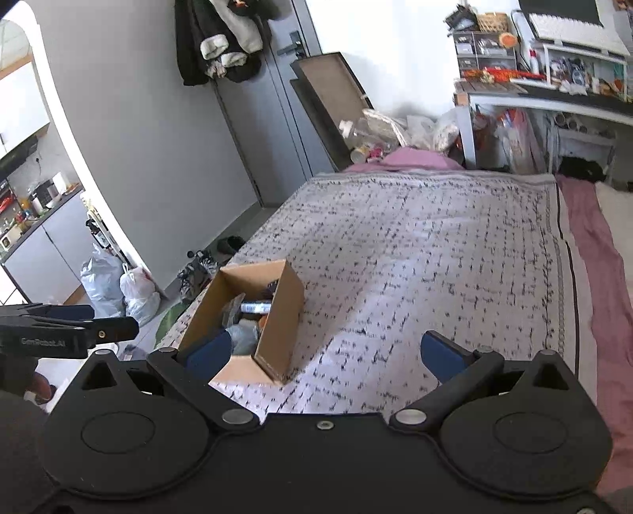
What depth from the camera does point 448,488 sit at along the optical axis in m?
0.035

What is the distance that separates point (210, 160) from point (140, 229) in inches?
23.78

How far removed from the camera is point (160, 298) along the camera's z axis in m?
1.500

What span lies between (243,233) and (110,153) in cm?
97.0

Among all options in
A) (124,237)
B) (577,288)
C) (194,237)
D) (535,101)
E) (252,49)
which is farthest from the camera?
(194,237)

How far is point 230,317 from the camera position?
1.603 feet

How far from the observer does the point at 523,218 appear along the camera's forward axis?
0.531 m

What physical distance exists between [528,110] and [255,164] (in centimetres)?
159.1

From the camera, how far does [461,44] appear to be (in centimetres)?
73.7

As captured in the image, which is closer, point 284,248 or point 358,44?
point 284,248

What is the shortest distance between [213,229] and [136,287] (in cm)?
60.5

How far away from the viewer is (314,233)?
721 millimetres

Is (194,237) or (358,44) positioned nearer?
(358,44)

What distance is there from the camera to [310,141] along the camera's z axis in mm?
1524

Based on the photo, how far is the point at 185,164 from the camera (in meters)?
1.487

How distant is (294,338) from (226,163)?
1567 mm

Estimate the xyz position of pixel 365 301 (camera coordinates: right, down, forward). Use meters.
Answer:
(0.068, 0.070, 0.498)

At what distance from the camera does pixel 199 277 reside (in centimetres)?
150.5

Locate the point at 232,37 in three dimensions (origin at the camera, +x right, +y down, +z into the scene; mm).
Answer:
(-440, -1058, 1055)

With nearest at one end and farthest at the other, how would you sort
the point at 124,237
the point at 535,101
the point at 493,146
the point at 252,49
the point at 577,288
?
the point at 577,288, the point at 535,101, the point at 493,146, the point at 252,49, the point at 124,237

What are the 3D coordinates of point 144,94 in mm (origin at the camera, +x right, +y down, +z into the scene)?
(-944, -865, 1149)

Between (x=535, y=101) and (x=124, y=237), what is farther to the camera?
(x=124, y=237)

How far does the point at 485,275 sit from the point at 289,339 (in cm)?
34.7
